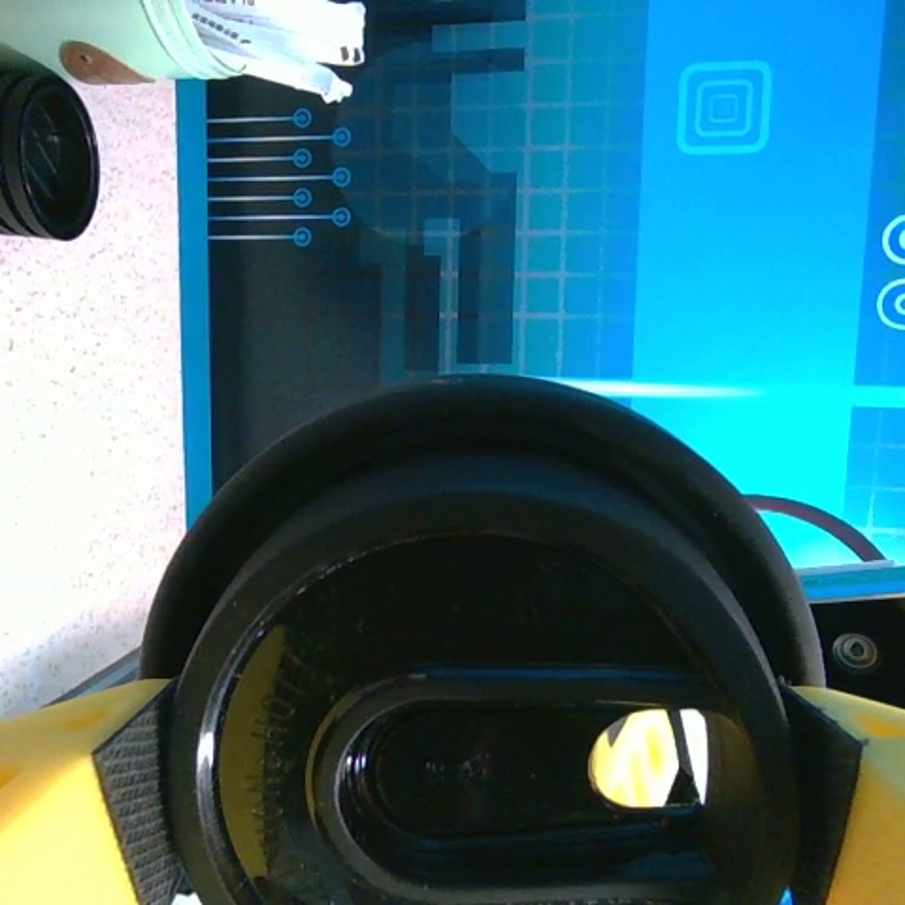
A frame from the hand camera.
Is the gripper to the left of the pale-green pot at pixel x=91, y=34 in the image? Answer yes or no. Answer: no
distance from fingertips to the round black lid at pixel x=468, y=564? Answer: 2.5 centimeters
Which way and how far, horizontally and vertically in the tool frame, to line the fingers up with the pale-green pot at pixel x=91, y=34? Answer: left by 20.9 centimeters; up by 9.5 centimeters
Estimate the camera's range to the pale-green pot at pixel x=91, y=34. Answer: 38.7 centimeters
